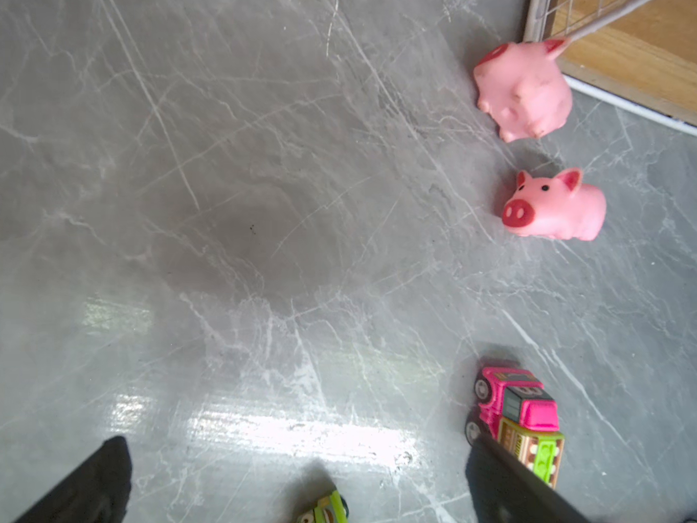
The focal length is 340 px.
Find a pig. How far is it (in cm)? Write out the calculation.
Location: (557, 206)
Edges: (508, 201), (605, 205)
Size in pixels = sqrt((605 - 508)^2 + (205 - 201)^2) = 97 px
True size: about 4.3 cm
Depth = focal length * true size / size in pixels = 340 * 4.3 / 97 = 15.1 cm
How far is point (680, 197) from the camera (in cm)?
20.4
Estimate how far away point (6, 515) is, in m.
0.147
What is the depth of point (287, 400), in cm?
16.7
